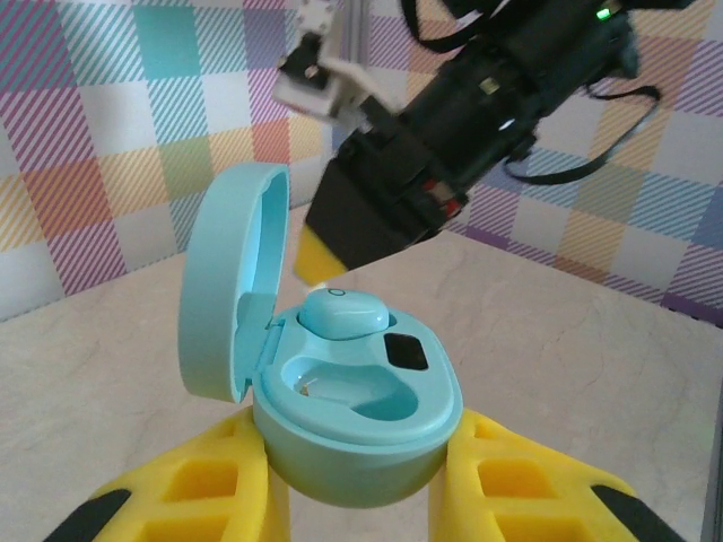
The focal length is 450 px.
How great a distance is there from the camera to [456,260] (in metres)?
0.728

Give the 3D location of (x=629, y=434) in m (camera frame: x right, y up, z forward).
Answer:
(0.275, -0.162, 0.439)

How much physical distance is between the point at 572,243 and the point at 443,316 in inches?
12.97

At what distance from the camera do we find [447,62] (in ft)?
0.718

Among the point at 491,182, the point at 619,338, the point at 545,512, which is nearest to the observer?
the point at 545,512

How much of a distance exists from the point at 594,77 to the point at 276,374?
22.0 centimetres

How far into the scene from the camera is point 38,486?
0.365 metres

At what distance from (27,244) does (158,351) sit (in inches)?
8.90

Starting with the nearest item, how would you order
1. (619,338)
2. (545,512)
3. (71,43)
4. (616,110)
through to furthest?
(545,512) < (71,43) < (619,338) < (616,110)

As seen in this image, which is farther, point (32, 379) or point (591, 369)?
point (591, 369)

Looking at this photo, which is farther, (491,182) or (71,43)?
(491,182)

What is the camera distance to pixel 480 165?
0.724ft

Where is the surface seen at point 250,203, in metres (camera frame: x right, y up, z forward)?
(-0.015, 0.010, 0.066)

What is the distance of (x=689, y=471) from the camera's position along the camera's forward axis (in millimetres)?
406

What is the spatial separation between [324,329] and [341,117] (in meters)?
0.187

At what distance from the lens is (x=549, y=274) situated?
702mm

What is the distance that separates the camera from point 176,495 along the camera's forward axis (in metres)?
0.062

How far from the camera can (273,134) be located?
80.7 centimetres

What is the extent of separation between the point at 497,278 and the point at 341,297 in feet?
2.053

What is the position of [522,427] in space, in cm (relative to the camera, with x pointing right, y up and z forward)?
(16.7, -15.5, 44.1)

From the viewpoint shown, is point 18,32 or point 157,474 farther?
point 18,32

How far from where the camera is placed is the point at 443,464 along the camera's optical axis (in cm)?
7.4

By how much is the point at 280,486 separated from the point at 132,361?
486mm
